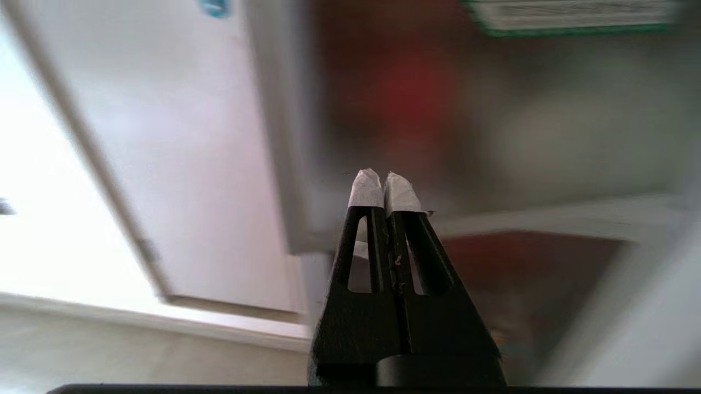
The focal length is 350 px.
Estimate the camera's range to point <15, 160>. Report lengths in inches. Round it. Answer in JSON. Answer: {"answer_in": 40}
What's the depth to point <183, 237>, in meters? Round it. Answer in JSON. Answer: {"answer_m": 1.15}
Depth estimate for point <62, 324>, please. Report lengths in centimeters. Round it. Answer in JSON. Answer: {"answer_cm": 149}
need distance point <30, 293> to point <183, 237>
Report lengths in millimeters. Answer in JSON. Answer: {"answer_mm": 1011}
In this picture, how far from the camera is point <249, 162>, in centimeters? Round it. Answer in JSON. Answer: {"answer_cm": 92}
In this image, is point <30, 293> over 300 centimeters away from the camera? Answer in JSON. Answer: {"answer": false}
